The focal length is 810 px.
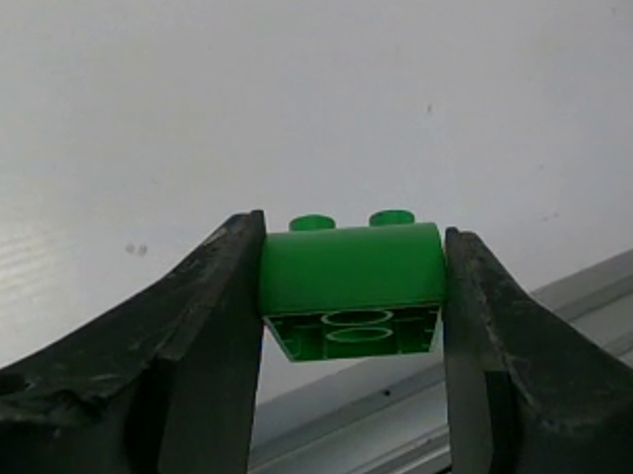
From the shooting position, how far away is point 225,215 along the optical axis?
1.249 feet

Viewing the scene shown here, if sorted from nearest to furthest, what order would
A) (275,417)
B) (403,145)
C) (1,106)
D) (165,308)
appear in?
(165,308) → (1,106) → (275,417) → (403,145)

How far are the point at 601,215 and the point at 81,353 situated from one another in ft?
1.323

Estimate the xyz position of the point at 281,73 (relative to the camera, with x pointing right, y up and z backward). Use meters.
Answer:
(-0.017, 0.081, -0.396)

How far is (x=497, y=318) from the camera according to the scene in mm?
97

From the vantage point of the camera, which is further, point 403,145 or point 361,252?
point 403,145

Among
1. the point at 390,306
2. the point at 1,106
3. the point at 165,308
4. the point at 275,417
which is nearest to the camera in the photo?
the point at 165,308

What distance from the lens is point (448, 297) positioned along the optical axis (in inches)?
4.71

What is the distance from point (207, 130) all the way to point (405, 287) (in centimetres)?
26.2

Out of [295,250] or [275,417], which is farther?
[275,417]

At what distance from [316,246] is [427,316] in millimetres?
24

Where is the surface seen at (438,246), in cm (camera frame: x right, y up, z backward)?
(2.1, -0.1, -13.7)

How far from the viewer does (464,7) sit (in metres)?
0.433

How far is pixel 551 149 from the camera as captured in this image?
0.440m

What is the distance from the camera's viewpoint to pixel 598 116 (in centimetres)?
45.3

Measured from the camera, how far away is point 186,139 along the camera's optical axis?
37.8 centimetres

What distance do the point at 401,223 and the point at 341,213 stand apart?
0.256 metres

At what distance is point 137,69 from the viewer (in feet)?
1.227

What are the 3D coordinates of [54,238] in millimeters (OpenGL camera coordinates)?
(-111, 0, -356)

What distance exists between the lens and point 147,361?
85mm

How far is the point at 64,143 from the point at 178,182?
0.052 metres

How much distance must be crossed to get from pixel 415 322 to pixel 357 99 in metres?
0.273

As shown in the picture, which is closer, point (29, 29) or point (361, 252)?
point (361, 252)
